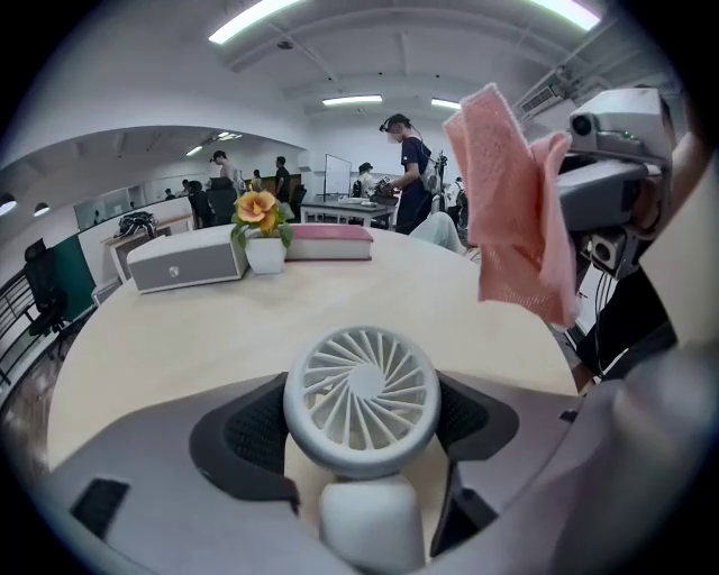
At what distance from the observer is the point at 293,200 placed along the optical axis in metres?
4.429

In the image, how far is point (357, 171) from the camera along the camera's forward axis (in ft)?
13.565

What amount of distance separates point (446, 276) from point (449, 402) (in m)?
0.331

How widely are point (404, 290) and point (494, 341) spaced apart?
0.165 metres

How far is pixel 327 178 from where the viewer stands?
11.842 feet

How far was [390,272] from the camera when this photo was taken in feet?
1.166

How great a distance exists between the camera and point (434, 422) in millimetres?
77

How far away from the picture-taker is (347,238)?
1.211ft

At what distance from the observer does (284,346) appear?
0.173 meters

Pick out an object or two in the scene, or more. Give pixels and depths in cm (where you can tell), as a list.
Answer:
- potted flower (260, 230): 25.2 cm
- grey box (185, 256)
- small white fan (361, 386): 9.1 cm

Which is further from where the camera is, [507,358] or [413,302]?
[413,302]

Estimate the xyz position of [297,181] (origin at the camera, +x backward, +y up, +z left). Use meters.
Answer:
(-4.524, 3.369, 1.901)

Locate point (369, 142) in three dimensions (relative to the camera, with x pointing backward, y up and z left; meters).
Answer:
(-3.649, 3.941, -0.255)

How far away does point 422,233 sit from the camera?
0.798 meters

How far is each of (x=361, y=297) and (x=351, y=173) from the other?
5.160 m

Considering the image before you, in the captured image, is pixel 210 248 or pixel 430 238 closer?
pixel 210 248

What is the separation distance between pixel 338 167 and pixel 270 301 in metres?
4.763

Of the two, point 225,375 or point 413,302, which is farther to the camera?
point 413,302
